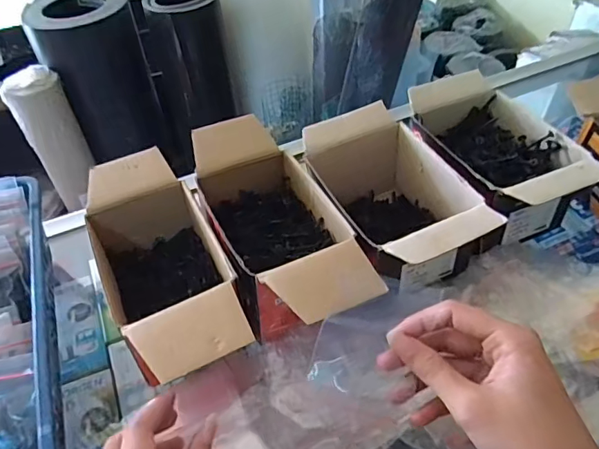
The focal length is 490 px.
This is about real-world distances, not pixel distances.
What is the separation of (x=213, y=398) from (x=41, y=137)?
994mm

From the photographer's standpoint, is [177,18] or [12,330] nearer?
[12,330]

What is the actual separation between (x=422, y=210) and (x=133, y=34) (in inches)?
39.43

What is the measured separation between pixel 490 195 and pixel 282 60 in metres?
1.019

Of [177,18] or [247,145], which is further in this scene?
[177,18]

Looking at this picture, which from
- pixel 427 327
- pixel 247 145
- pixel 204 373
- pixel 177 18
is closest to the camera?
pixel 427 327

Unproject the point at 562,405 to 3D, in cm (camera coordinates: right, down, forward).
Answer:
(12.7, 8.8, 24.1)

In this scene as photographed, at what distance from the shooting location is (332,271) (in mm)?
323

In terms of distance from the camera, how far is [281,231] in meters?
0.405

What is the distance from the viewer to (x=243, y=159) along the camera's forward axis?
419 mm

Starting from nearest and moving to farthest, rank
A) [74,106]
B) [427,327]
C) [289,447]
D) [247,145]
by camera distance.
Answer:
[427,327]
[289,447]
[247,145]
[74,106]

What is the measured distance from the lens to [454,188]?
381 mm

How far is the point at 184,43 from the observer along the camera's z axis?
1122mm

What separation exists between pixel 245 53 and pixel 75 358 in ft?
3.234

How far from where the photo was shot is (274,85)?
101.3 cm

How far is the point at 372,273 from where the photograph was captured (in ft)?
1.053

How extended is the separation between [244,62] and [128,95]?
0.306 m

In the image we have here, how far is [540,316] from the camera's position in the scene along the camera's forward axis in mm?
353

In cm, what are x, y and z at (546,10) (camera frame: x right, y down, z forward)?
(58.2, -50.5, 116.6)

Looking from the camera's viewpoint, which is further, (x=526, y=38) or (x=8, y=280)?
(x=526, y=38)

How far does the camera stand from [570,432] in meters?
0.236

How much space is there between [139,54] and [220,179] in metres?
0.920

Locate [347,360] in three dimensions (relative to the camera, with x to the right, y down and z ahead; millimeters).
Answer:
(34, 98, 354)
